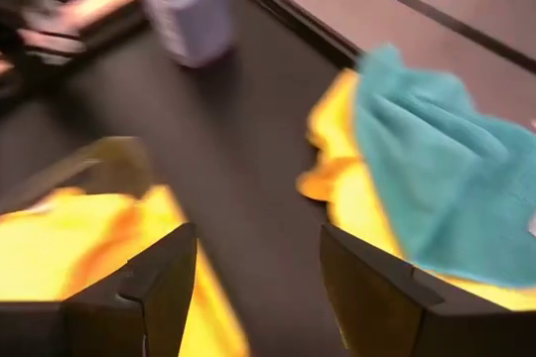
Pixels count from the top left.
Compared with the jaws, the yellow cloth at (x=335, y=183) is off to the right.
To bring the tool in line with the teal towel at (x=458, y=162), nudge it right.
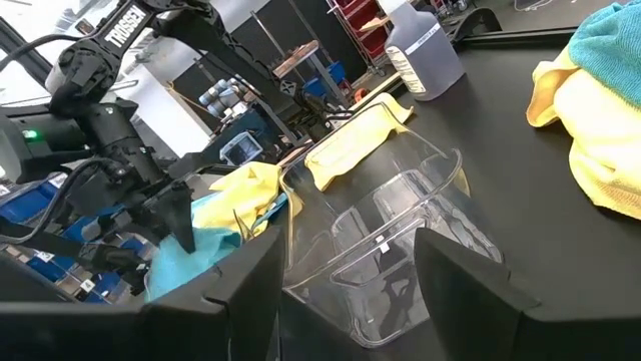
Compared with the jaws, the yellow towel at (x=573, y=98) is off to the right.
To bring the tool in line with the blue towel at (x=606, y=38), nudge it right.
